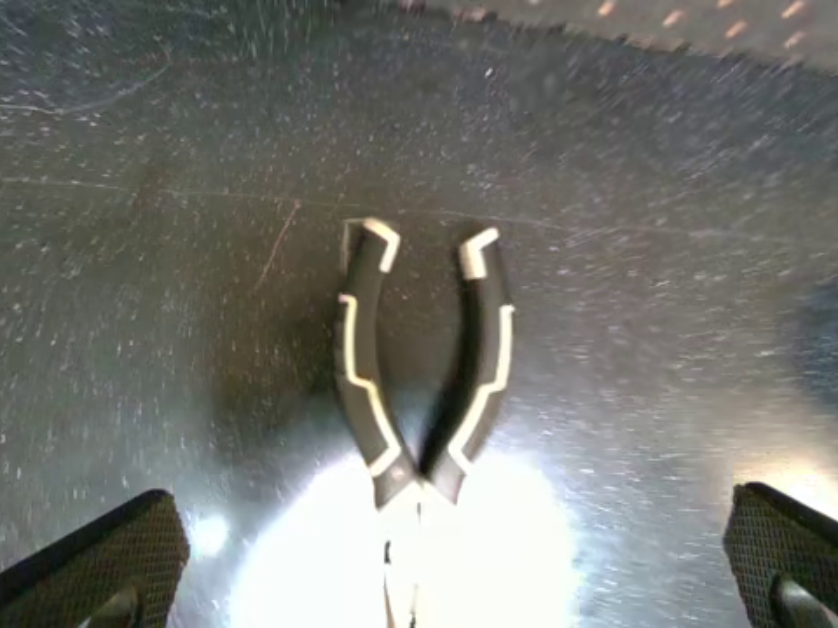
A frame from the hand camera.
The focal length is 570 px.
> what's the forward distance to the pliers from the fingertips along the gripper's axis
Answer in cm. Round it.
roughly 7 centimetres
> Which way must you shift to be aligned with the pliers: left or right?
left
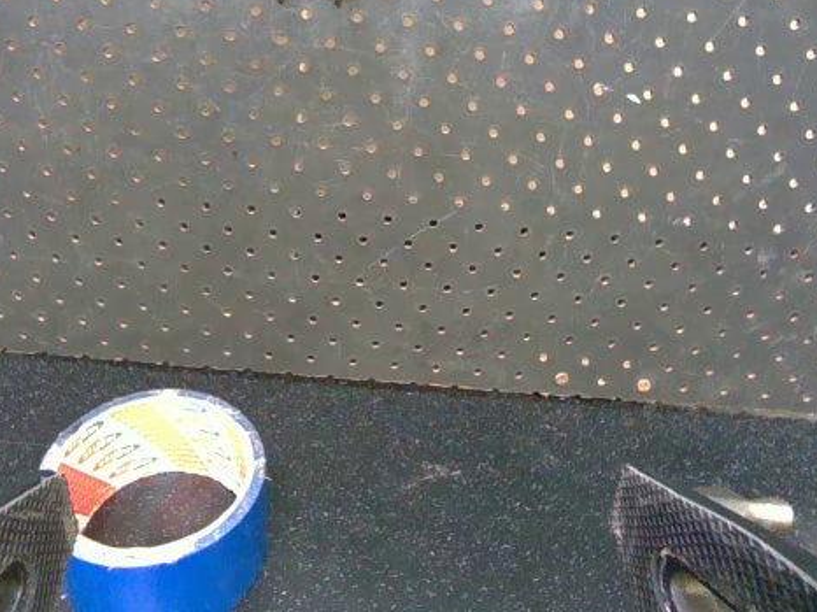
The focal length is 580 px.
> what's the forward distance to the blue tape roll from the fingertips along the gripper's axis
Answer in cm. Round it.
roughly 6 centimetres
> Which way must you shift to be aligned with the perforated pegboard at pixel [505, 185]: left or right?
right
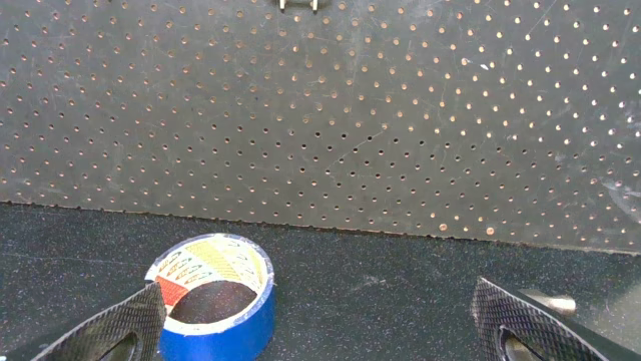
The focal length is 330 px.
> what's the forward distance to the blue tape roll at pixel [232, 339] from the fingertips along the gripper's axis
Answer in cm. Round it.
roughly 6 centimetres
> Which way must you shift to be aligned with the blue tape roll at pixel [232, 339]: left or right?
left
